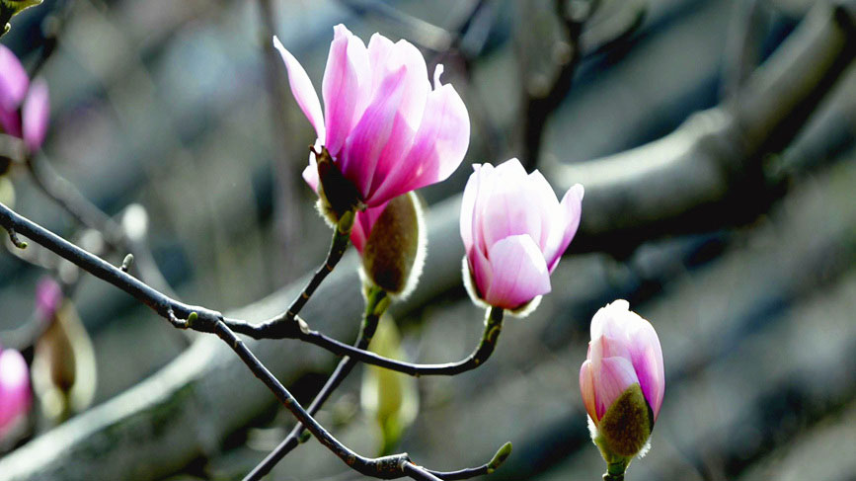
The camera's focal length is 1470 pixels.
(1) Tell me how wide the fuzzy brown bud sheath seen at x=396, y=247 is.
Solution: 2.1 centimetres
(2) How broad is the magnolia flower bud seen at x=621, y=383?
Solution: 2.8 centimetres
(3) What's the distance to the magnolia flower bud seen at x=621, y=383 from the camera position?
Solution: 47.7 centimetres
